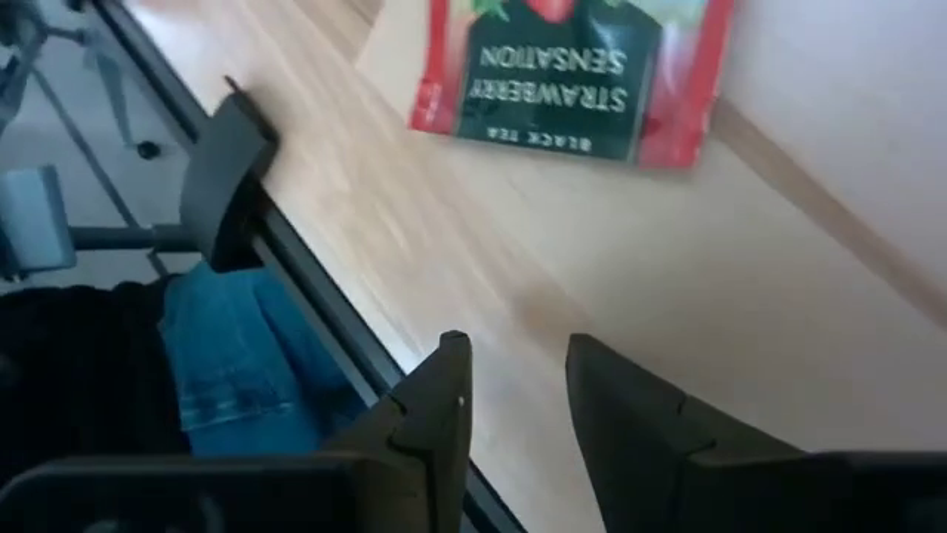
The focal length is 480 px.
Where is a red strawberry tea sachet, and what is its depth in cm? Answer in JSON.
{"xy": [570, 76], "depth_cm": 8.7}
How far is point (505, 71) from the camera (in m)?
0.093
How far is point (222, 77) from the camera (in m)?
0.140
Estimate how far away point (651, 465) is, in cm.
6.6
